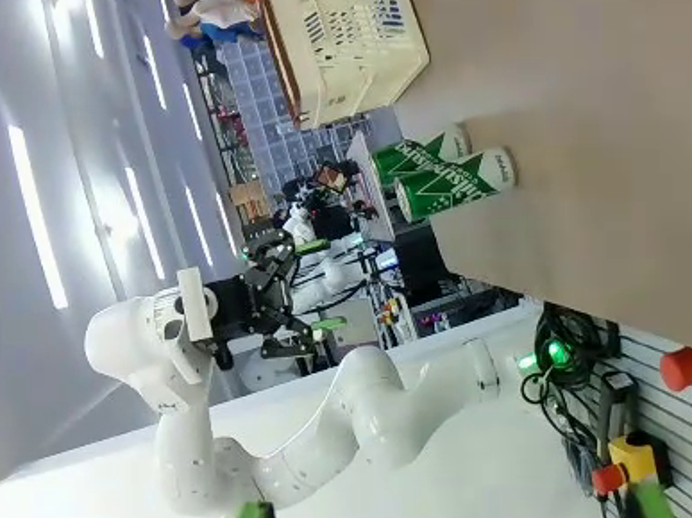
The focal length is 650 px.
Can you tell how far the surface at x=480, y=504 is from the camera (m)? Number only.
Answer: 1.54
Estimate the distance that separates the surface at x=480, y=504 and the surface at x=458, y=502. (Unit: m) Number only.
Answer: 0.06
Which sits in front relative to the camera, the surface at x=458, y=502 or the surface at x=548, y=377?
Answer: surface at x=548, y=377
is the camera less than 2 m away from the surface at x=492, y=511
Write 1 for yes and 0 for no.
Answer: 1
